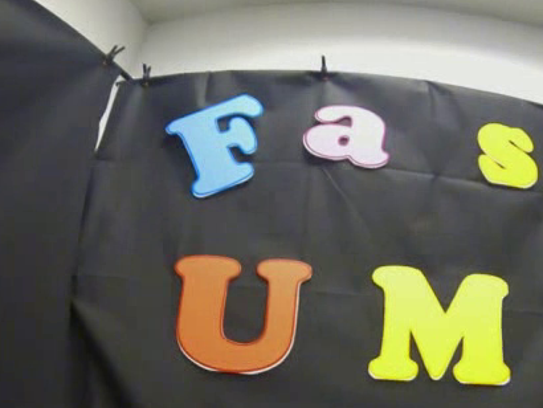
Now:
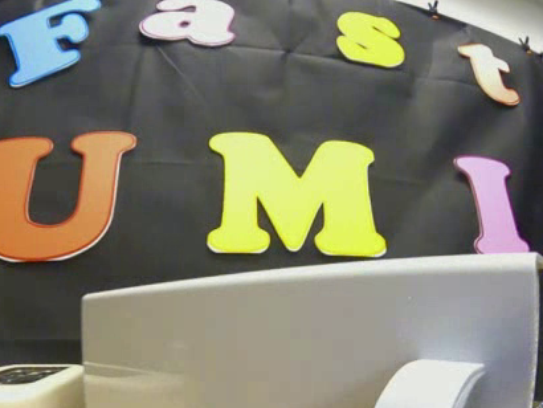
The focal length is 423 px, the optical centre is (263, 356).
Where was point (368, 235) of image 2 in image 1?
[497, 365]
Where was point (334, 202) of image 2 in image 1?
[472, 335]
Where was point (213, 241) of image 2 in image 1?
[373, 369]
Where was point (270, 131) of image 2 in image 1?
[422, 265]
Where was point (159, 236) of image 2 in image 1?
[330, 360]
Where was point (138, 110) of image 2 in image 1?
[311, 238]
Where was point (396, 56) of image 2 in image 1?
[530, 174]
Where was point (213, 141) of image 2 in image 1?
[376, 274]
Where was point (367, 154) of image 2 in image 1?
[502, 287]
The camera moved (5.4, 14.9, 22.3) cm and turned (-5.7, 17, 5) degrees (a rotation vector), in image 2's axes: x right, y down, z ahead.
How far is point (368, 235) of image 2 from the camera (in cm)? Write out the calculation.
Match in image 1: (497, 365)
Lens distortion: too large to triangulate
Estimated depth ≈ 76.2 cm
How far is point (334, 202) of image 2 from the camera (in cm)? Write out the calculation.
Match in image 1: (472, 335)
Lens distortion: too large to triangulate
Estimated depth ≈ 74.9 cm
